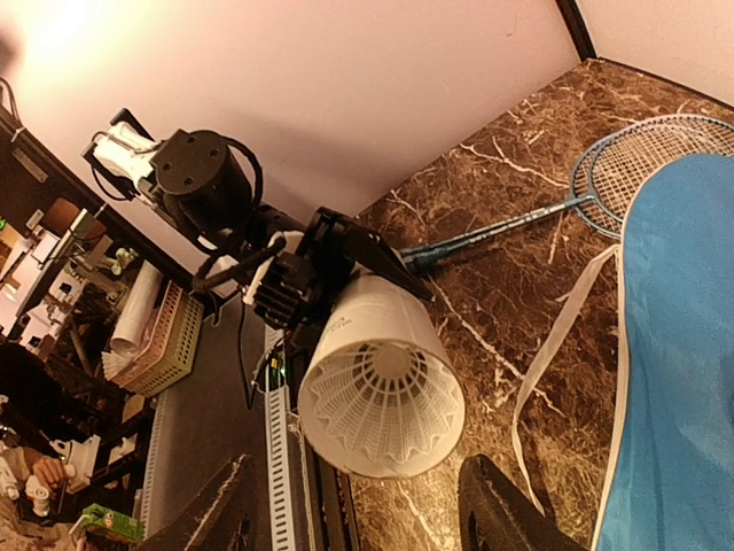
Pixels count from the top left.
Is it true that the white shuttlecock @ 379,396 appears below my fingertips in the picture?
No.
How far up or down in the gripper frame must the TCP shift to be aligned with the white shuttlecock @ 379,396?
4.6cm down.
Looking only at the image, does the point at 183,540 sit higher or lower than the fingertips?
Lower.
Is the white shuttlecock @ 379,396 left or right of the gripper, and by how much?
1.0cm to the right.
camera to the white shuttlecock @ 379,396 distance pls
Approximately 18.7cm.
